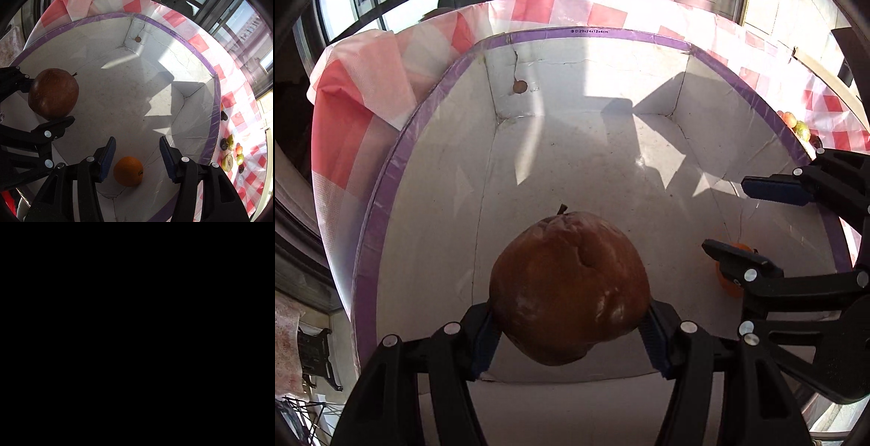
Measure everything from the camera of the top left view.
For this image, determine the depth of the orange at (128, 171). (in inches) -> 5 in
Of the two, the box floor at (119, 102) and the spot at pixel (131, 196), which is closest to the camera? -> the spot at pixel (131, 196)
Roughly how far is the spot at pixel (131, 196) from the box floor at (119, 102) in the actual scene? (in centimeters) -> 16 cm
